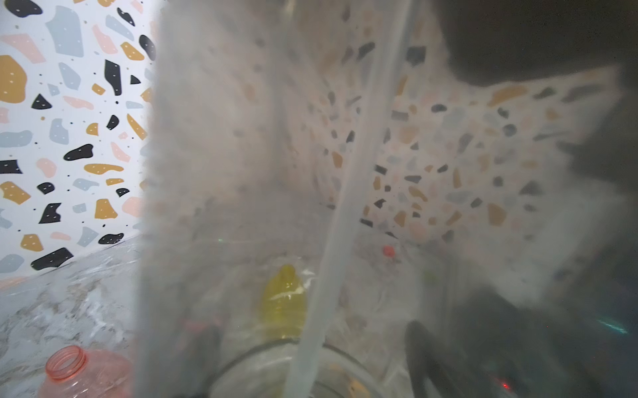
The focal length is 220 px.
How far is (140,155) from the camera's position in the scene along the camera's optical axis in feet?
1.762

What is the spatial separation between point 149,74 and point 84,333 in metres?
0.491

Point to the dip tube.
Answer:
[348, 179]

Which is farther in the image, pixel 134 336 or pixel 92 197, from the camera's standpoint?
pixel 92 197

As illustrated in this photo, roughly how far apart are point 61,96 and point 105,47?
0.117 metres

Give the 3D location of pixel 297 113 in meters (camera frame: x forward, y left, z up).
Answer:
(0.601, 0.047, 0.237)

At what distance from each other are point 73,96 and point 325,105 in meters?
0.500

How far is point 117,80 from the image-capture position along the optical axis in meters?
0.455

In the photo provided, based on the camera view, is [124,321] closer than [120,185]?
Yes

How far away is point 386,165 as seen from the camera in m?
0.541

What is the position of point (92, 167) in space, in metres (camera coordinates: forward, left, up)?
(0.467, 0.468, 0.079)

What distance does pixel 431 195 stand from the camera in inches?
20.46

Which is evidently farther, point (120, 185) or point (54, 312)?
point (120, 185)

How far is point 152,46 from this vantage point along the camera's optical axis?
1.593ft

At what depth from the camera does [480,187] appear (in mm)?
471

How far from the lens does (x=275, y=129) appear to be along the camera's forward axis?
604 mm

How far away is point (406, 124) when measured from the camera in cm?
49.6

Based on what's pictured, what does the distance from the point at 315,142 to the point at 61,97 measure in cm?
50.5
